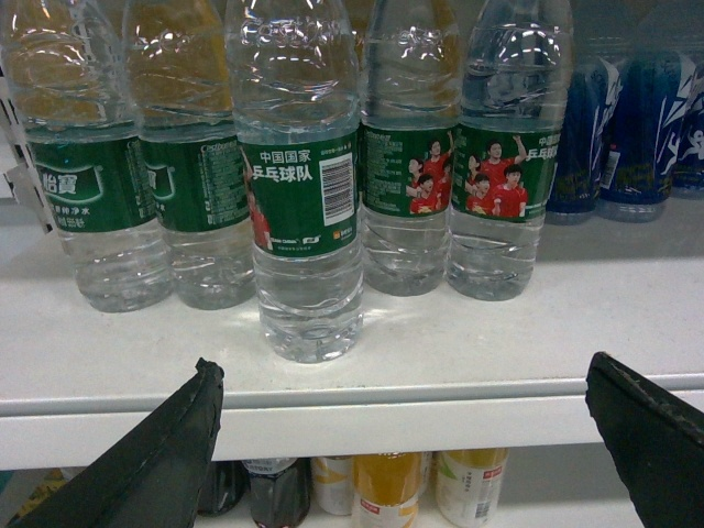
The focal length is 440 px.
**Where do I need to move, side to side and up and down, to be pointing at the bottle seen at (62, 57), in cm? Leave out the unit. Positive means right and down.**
(-16.7, -5.2)

